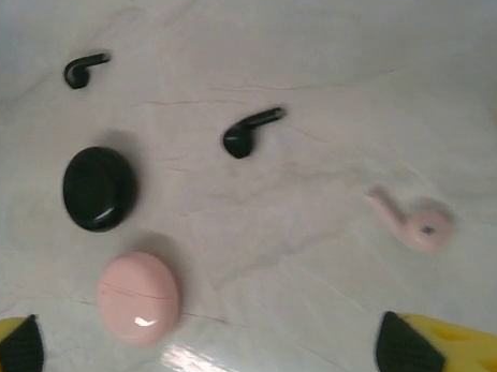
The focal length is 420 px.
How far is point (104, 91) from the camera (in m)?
0.259
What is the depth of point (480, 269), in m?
0.157
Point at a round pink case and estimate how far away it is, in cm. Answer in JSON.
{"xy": [139, 297], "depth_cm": 21.3}
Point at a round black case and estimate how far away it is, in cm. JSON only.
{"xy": [98, 188], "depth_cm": 23.0}
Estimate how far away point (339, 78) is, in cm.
18.6
